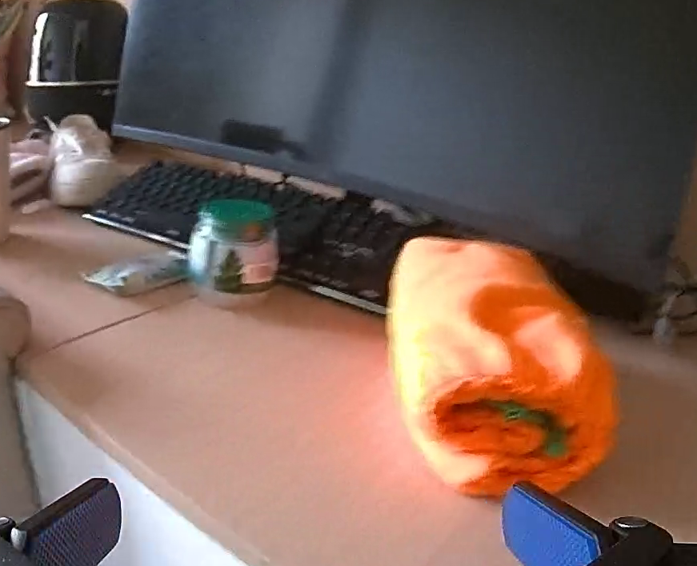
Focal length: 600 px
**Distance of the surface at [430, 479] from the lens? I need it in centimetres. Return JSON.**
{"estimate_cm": 31.3}

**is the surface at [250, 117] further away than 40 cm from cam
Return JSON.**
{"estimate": true}

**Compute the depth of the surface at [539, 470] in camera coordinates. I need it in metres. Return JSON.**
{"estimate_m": 0.295}

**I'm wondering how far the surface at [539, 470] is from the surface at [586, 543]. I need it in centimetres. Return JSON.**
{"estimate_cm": 21.4}

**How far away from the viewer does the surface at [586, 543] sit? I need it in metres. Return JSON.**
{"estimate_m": 0.095}

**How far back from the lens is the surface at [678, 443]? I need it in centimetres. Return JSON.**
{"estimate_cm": 37.8}

